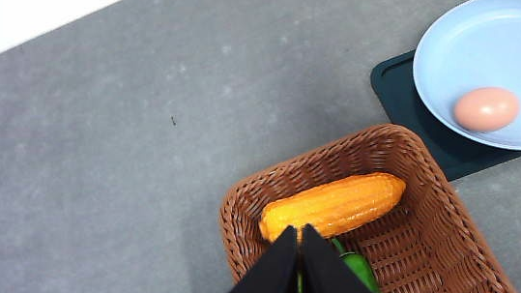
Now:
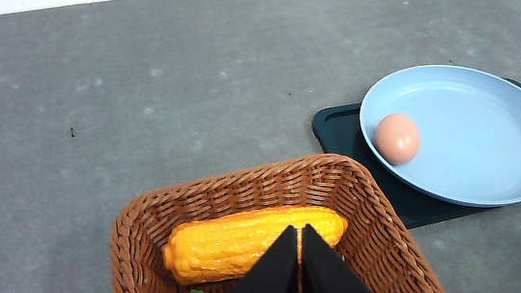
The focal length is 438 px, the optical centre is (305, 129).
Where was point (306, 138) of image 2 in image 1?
[367, 96]
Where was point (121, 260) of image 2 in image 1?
[229, 241]
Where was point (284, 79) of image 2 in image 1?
[340, 34]
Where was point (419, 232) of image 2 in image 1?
[475, 178]
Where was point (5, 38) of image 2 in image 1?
[100, 37]
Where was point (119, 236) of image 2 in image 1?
[224, 221]
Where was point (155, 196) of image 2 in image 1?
[245, 185]
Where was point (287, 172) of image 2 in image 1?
[348, 148]
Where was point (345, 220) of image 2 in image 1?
[403, 182]
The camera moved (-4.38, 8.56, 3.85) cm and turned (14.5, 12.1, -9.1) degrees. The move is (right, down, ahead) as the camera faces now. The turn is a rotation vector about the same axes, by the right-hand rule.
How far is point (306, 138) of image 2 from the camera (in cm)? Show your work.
In image 1: (367, 96)
Lens distortion: small
With the camera's turn undone = (367, 96) rotated by (-14.5, -12.1, 9.1) degrees = (270, 210)
Disparity in y = 210 - 138 = 72 px
Pixels from centre = 210 - 129 = 81 px
Depth = (focal length · move down - pixels from centre · move ahead) / disparity = (438 · 8.56 - 81 · 3.85) / 72 = (3749.28 - 311.85) / 72 = 3437.43 / 72 = 47.7 cm
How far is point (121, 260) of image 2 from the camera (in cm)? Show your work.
In image 1: (229, 241)
Lens distortion: small
With the camera's turn undone = (229, 241) rotated by (-14.5, -12.1, 9.1) degrees = (84, 359)
Disparity in y = 359 - 260 = 99 px
Pixels from centre = 359 - 129 = 230 px
Depth = (focal length · move down - pixels from centre · move ahead) / disparity = (438 · 8.56 - 230 · 3.85) / 99 = (3749.28 - 885.5) / 99 = 2863.78 / 99 = 28.9 cm
